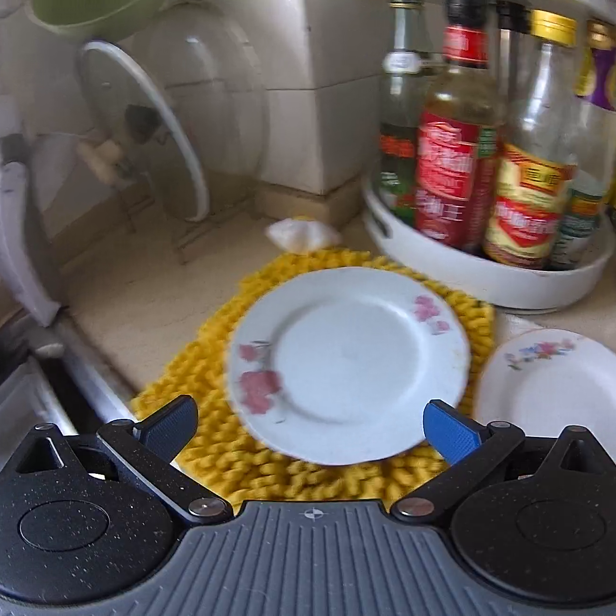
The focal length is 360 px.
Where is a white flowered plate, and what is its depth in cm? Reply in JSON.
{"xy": [339, 360], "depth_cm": 26.1}
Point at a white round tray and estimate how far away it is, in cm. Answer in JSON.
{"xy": [502, 285], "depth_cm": 26.5}
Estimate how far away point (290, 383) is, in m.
0.25
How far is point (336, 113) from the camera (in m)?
0.34
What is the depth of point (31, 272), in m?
0.30
